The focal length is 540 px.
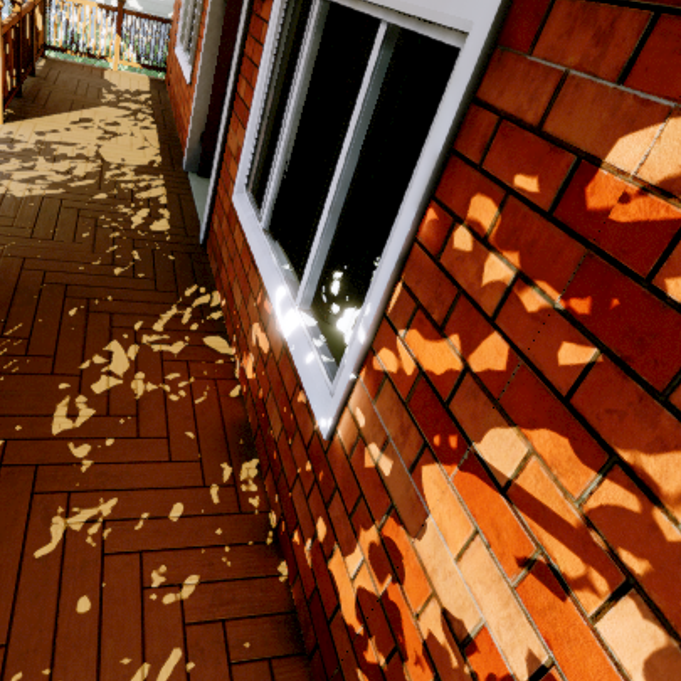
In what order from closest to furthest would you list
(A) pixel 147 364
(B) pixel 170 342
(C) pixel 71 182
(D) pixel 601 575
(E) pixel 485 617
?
(D) pixel 601 575 < (E) pixel 485 617 < (A) pixel 147 364 < (B) pixel 170 342 < (C) pixel 71 182

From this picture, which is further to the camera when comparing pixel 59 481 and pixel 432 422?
pixel 59 481

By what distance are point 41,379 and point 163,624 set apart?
1360 mm

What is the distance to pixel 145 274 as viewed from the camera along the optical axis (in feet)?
11.9

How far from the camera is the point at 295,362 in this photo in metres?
2.20

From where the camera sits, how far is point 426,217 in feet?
4.74

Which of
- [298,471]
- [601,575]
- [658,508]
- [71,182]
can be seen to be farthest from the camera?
[71,182]

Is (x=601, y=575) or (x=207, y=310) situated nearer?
(x=601, y=575)

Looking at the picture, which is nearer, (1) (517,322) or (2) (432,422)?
(1) (517,322)

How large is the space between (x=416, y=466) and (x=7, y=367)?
2201mm

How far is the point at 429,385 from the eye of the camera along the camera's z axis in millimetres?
1421

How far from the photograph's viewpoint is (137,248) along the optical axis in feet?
12.7

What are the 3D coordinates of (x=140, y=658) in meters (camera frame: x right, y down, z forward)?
(-0.68, 1.05, 1.85)

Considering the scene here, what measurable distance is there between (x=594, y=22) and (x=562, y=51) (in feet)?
0.24

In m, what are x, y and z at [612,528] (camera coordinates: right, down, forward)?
(0.43, 0.29, 0.97)

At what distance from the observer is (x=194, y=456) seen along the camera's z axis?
2.56 m

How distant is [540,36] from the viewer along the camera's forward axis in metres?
1.10

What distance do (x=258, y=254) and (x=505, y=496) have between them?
190 centimetres

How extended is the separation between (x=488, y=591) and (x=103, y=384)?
2158 millimetres

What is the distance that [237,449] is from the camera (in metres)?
2.68

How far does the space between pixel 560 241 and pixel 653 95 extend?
0.28 m

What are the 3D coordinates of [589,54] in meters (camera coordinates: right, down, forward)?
(0.45, -0.53, 1.00)

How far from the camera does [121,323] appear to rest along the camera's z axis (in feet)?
10.3
